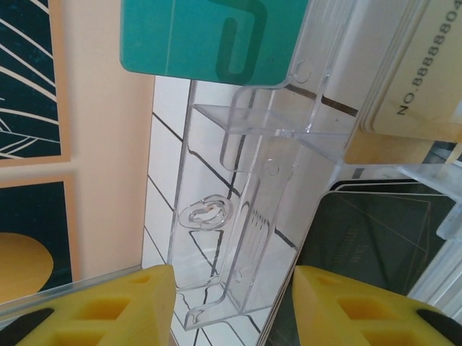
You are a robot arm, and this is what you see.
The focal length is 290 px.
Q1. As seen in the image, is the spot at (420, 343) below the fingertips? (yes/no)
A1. yes

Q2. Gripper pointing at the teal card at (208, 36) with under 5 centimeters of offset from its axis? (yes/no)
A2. no

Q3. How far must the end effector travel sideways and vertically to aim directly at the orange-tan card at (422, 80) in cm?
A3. right 4.1, then up 6.3

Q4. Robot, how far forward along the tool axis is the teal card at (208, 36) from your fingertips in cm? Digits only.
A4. 2.0

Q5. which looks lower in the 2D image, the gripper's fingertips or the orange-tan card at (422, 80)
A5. the gripper's fingertips

